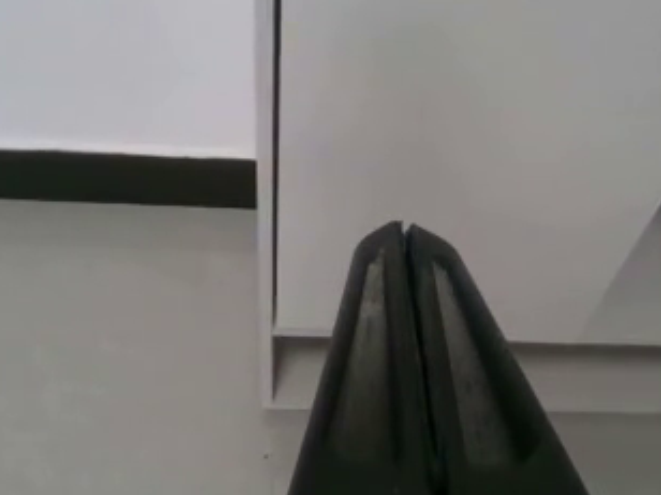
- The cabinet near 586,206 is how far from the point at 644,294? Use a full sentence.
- Going straight from the point at 644,294 to the cabinet near 586,206 covers 163 mm.
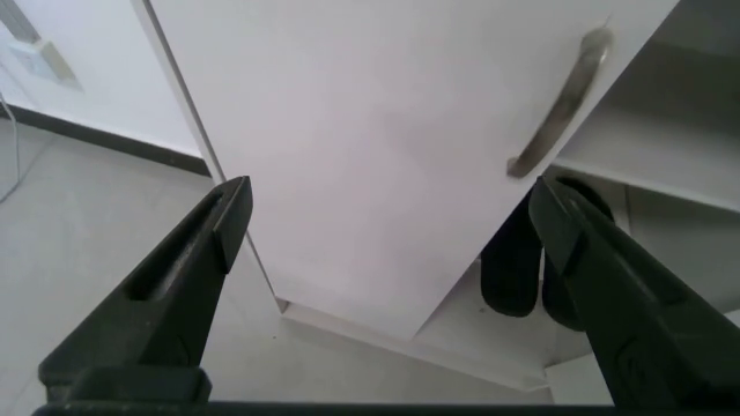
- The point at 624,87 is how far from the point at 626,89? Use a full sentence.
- Going straight from the point at 626,89 to the point at 624,87 covers 3 mm.
